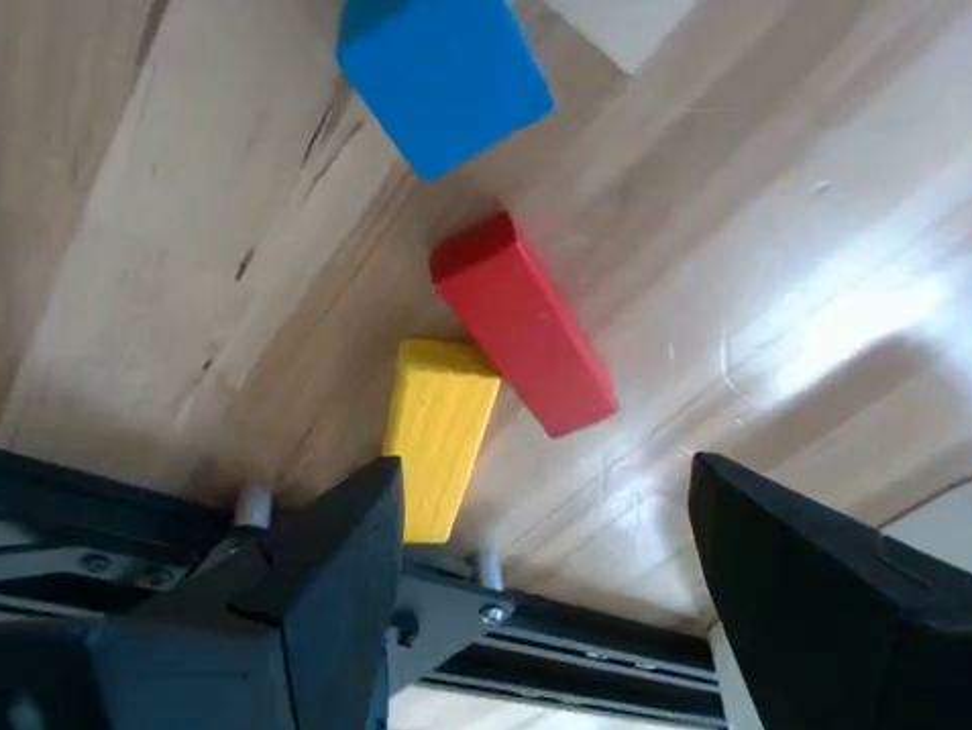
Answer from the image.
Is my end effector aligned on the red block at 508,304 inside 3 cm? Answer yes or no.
Yes.
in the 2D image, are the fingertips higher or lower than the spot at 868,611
Higher.
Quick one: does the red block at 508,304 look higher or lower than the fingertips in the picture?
Higher.
